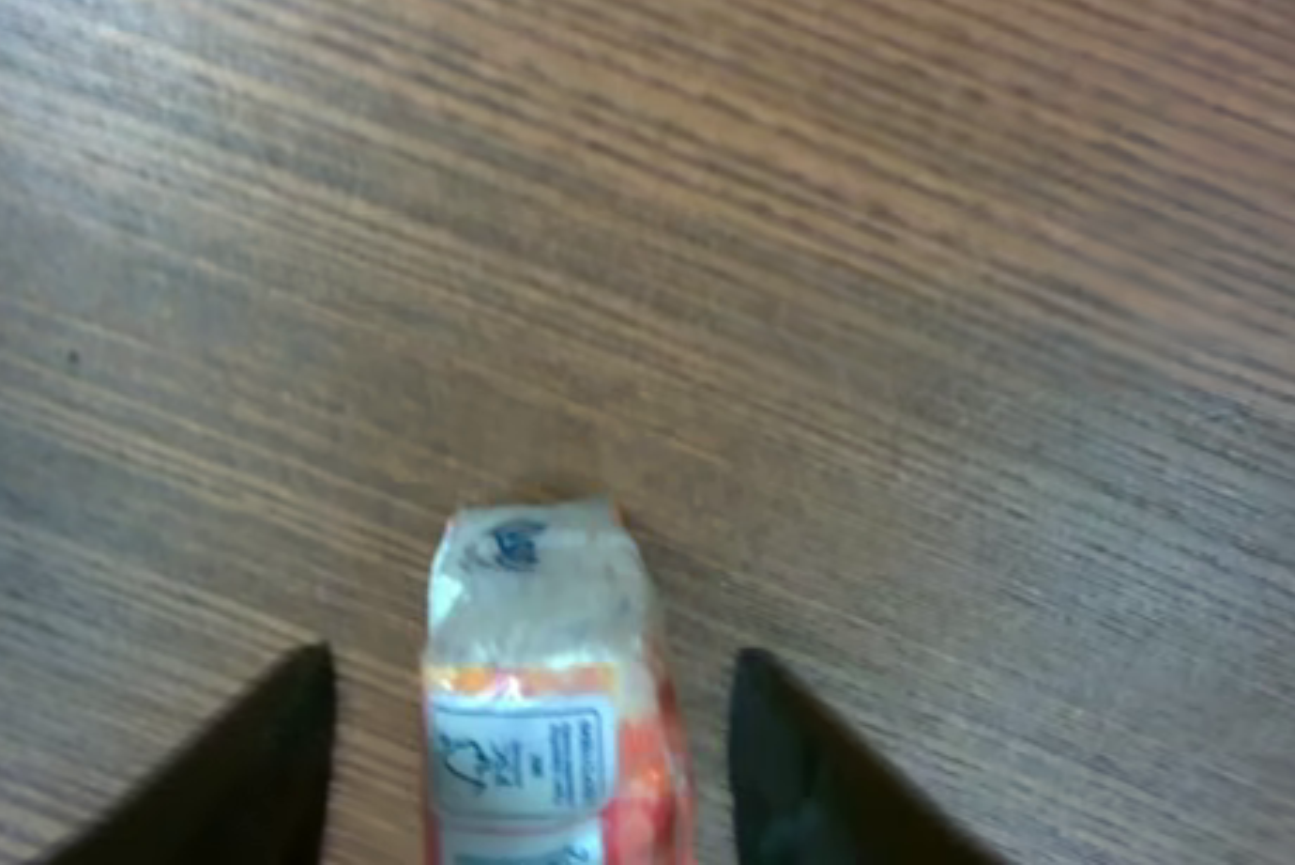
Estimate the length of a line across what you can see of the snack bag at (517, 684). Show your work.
Physical size: about 2.3 cm
Edges: (426, 686), (668, 681)
Size in pixels = sqrt((668 - 426)^2 + (686 - 681)^2) = 242 px
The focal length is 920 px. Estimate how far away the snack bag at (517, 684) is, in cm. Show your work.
Distance = focal length * physical size / size in pixels = 920 * 2.3 / 242 = 8.7 cm
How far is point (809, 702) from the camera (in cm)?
7.8
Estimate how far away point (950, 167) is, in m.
0.127
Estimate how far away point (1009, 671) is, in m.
0.136
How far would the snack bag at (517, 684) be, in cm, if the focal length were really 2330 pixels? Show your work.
Distance = focal length * physical size / size in pixels = 2330 * 2.3 / 242 = 22.1 cm
